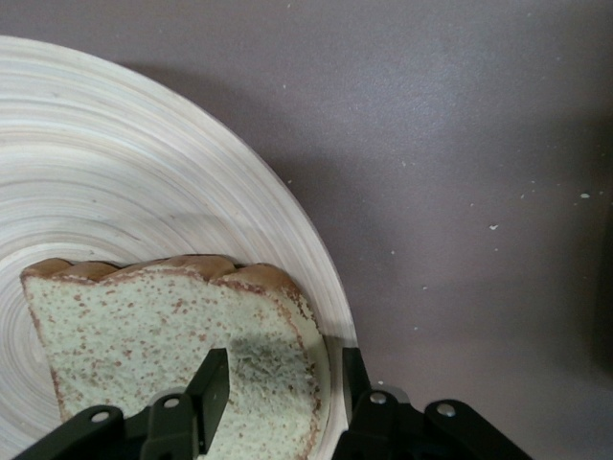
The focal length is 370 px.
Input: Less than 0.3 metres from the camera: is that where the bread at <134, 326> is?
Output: yes
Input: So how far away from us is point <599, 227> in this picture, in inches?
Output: 7.6
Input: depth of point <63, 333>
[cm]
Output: 18.3
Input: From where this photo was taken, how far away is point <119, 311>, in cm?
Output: 17.6
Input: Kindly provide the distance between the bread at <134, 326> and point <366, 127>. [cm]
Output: 14.9
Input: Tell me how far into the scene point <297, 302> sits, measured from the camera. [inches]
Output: 6.3
